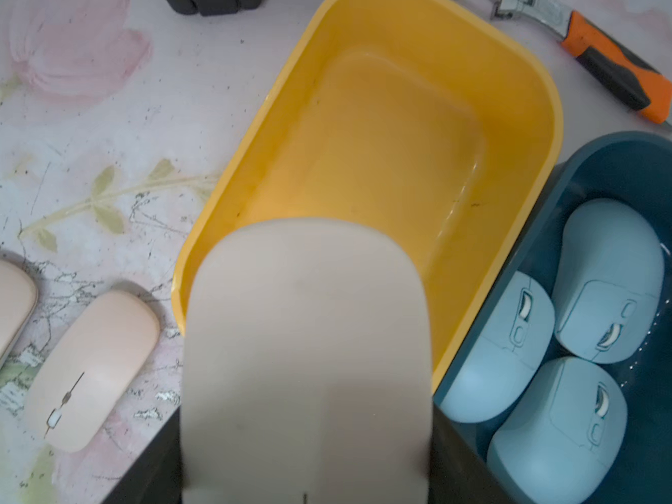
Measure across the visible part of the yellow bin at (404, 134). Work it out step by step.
True size ~ 16.2 cm
Opposite edges: (249, 128), (501, 266)
Size in pixels = sqrt((501 - 249)**2 + (266 - 128)**2) = 287 px
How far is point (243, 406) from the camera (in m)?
0.072
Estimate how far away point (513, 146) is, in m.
0.228
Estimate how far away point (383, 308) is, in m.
0.075
